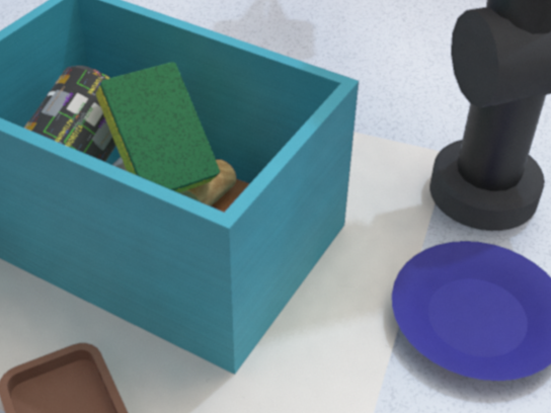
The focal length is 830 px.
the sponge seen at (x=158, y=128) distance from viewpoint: 69.7 centimeters
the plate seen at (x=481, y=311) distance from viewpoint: 72.0 centimeters
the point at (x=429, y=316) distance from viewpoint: 71.5 centimeters
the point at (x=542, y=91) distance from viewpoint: 70.2 centimeters
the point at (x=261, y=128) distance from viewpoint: 76.1 centimeters
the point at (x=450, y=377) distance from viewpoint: 67.5 centimeters
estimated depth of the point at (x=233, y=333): 63.7 centimeters
